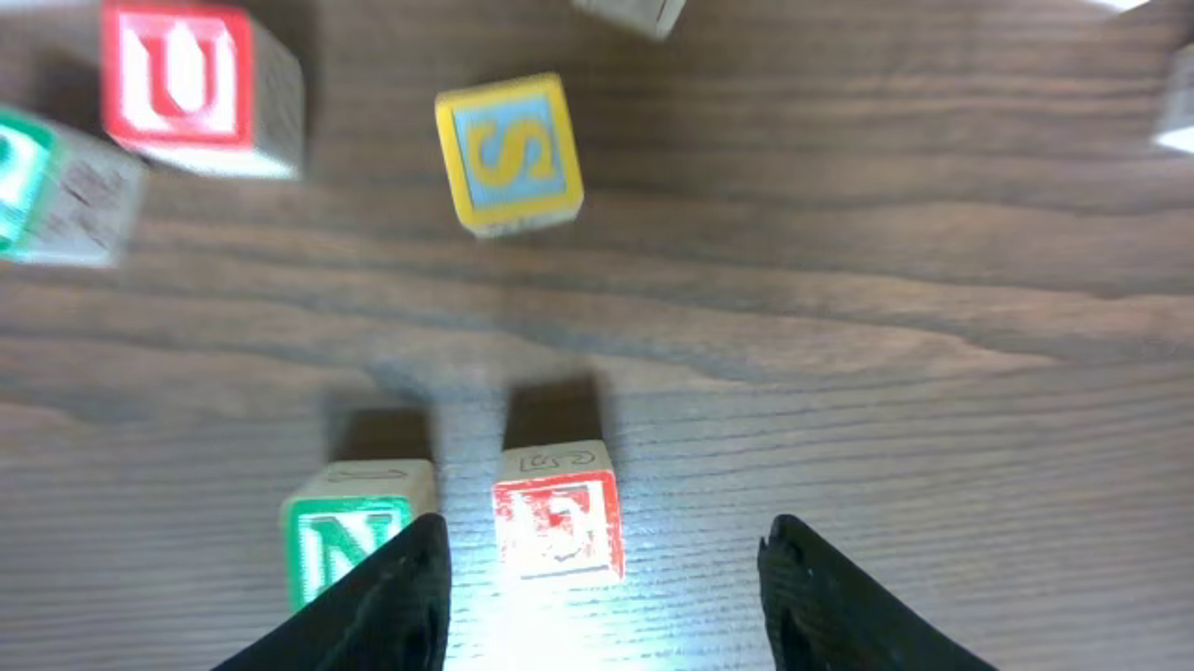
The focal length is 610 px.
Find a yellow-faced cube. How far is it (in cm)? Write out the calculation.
Pixel: (504, 120)
Endpoints: (448, 169), (572, 144)
Span in pixels = √((572 − 448)² + (169 − 144)²) = 126 px
True span ≈ 2.9 cm
Depth = focal length × true span / span in pixels = 610 × 2.9 / 126 = 14.0 cm
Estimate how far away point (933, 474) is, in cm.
18.9
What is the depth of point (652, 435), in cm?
17.9
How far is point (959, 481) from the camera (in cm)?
19.1
